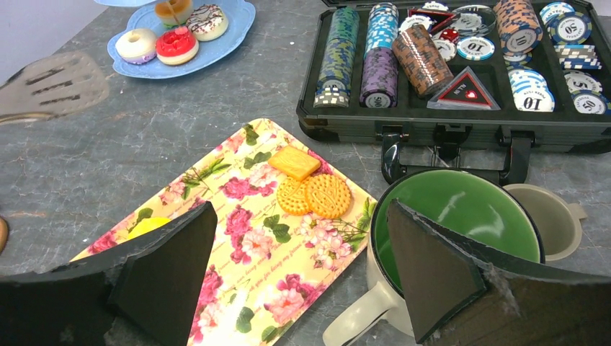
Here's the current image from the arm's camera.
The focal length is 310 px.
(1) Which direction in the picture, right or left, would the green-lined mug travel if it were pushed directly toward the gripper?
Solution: Left.
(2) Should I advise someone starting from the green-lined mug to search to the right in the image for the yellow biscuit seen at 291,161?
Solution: No.
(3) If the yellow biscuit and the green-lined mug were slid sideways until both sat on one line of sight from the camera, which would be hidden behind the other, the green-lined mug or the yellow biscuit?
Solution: The yellow biscuit.
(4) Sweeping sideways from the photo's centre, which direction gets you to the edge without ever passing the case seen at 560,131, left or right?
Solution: Left.
